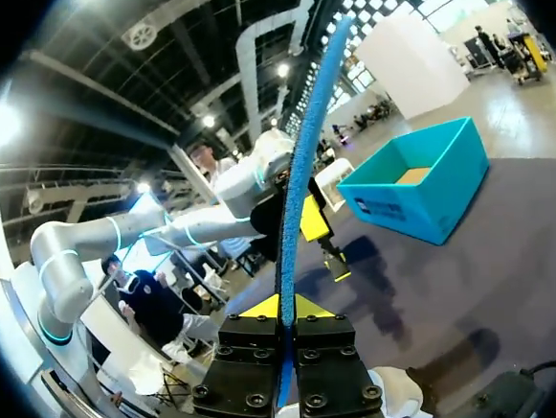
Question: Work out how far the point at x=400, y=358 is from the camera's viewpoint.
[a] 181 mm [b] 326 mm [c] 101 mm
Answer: [a]

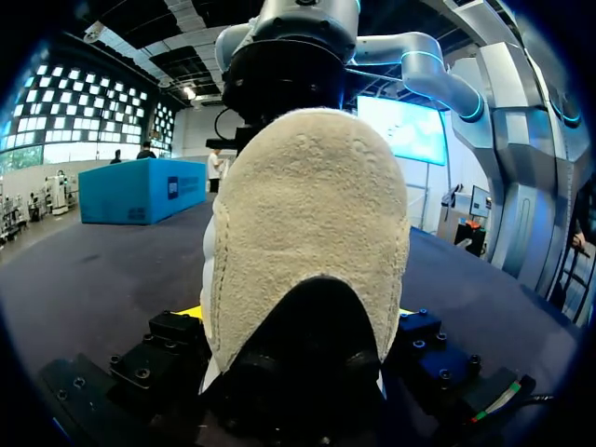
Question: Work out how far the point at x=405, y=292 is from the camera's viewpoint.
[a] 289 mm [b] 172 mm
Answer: [b]

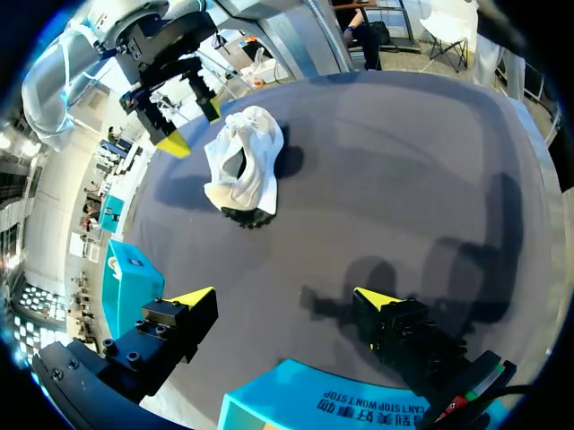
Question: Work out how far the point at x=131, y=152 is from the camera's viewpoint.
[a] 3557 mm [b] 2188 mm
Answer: [a]

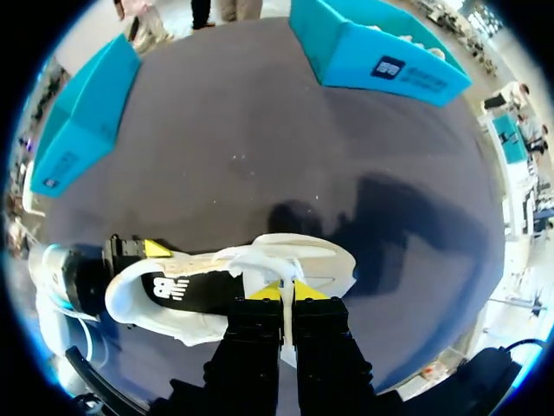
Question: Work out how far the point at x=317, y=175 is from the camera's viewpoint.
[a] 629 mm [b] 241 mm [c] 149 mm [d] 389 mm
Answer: [b]

